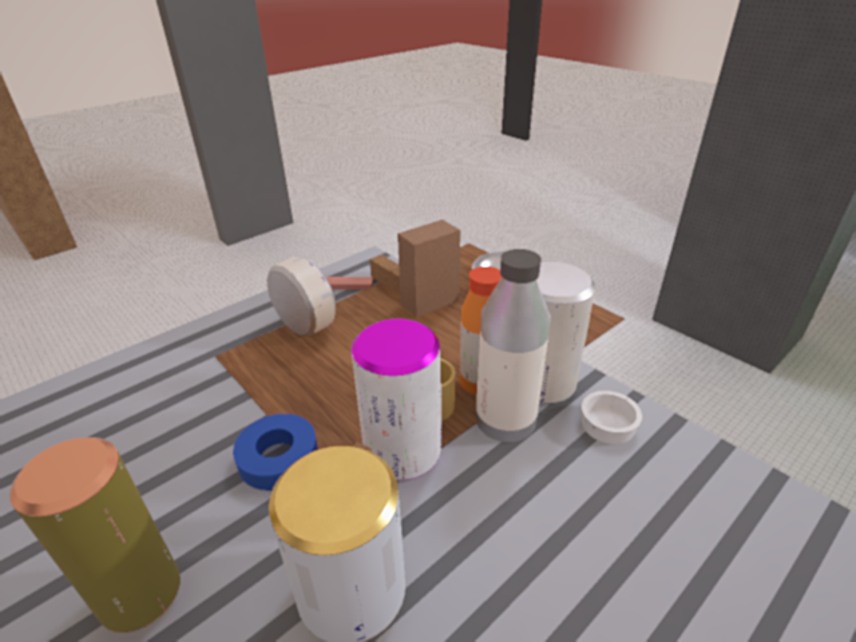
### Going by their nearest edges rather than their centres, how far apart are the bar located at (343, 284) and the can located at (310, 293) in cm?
around 4.9 cm

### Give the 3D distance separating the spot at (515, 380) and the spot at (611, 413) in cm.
around 12.7 cm

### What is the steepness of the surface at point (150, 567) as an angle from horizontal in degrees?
around 90°

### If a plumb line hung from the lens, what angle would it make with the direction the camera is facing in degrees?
around 54°

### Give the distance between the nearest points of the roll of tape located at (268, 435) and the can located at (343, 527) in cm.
around 6.9 cm

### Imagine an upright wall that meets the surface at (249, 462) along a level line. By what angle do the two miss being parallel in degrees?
around 89°

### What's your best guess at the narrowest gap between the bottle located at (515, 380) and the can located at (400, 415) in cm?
around 4.1 cm

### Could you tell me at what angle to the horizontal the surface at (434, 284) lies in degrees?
around 90°

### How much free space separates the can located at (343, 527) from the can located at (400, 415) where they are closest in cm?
around 5.5 cm

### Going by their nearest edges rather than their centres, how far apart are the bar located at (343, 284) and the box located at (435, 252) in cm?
around 5.2 cm

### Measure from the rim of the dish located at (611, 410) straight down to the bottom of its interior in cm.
around 1.5 cm

